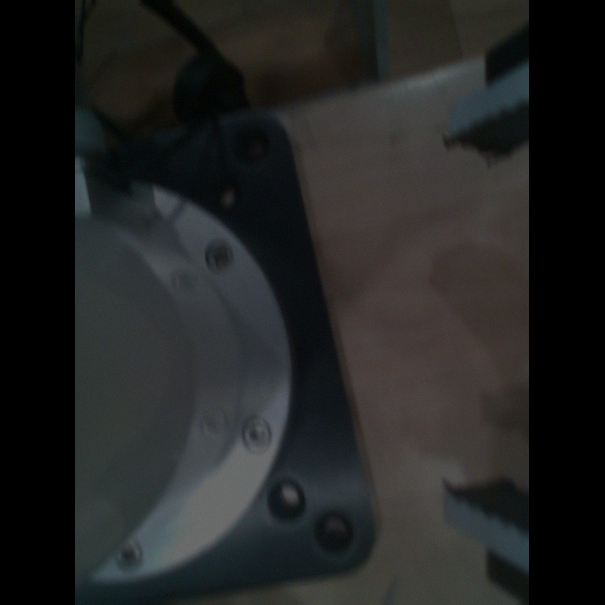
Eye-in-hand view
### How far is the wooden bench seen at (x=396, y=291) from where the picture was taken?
18.1 centimeters.

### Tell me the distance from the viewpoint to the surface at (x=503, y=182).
17.8 centimeters.

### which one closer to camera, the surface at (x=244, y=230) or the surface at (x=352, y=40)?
The surface at (x=244, y=230).

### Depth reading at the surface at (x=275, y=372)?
16.9 centimeters.

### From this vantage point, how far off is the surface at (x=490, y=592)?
17.3 centimeters.

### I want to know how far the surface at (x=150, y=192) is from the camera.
17.7 centimeters.

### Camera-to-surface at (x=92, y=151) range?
15.5 centimeters.

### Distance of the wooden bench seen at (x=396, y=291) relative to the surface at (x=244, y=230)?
5.2 centimeters.

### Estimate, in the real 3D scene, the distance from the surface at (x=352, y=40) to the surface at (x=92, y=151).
84.6 centimeters.

